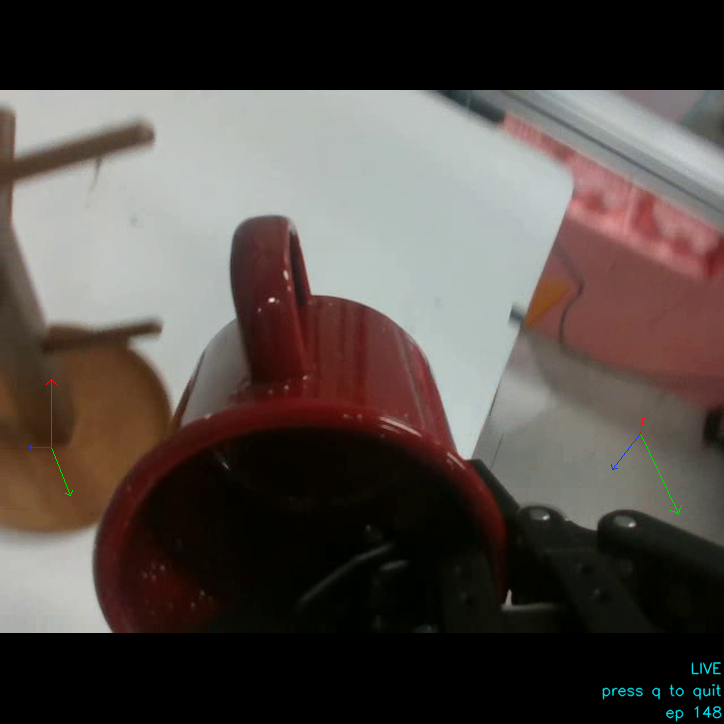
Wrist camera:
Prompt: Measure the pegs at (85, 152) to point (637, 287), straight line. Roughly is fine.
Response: ~106cm

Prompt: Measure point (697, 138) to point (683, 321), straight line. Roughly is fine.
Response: ~34cm

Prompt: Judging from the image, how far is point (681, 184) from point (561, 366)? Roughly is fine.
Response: ~49cm

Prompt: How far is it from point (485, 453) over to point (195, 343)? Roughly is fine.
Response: ~79cm

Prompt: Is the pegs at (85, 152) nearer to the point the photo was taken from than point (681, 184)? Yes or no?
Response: Yes

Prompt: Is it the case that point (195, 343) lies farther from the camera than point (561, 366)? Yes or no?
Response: No

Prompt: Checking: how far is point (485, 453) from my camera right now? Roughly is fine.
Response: ~121cm

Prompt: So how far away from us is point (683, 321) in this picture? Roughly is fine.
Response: ~116cm

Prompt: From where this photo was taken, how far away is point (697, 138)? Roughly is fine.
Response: ~93cm

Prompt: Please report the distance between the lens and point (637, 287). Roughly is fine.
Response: ~113cm

